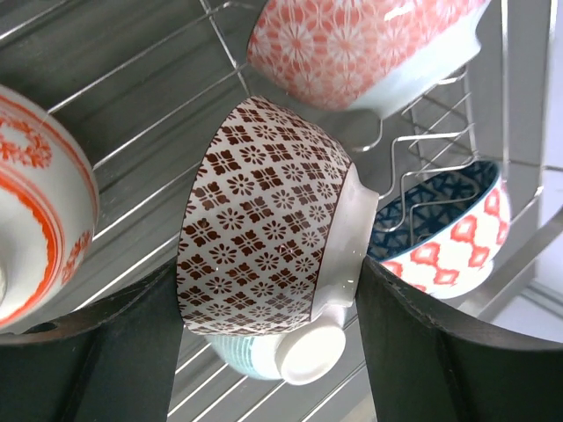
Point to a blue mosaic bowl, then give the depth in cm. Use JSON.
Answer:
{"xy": [440, 238], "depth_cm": 18.4}

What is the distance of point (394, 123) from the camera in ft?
0.94

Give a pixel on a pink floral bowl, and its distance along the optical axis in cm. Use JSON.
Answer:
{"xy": [352, 45], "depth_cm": 11.7}

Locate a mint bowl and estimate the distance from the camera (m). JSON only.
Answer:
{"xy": [251, 360], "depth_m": 0.222}

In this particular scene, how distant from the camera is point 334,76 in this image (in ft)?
0.42

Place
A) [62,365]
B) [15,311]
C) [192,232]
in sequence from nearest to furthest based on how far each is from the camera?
[62,365]
[192,232]
[15,311]

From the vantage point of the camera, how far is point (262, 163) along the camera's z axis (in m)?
0.12

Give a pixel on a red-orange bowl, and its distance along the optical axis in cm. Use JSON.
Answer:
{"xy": [35, 221], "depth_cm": 12.7}

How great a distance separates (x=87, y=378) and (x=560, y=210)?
34.7 centimetres

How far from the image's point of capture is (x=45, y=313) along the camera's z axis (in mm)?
211

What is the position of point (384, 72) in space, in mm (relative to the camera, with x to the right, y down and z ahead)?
(38, -52, 127)

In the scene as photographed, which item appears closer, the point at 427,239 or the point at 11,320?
the point at 11,320

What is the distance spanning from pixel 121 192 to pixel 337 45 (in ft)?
0.49

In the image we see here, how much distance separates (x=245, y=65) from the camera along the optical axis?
210mm

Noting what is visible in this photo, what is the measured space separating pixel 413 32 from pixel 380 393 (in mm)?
119

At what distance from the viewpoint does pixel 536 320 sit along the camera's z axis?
60.3 cm

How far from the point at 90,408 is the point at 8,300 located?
0.274ft

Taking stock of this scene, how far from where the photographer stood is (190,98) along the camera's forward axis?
0.666 feet

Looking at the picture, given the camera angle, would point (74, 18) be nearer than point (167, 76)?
Yes

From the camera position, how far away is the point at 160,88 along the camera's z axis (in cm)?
19.3

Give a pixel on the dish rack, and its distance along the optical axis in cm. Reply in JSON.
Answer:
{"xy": [133, 79], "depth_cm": 18.5}

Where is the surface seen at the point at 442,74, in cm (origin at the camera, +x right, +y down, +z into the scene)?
(6.2, -5.4, 13.1)
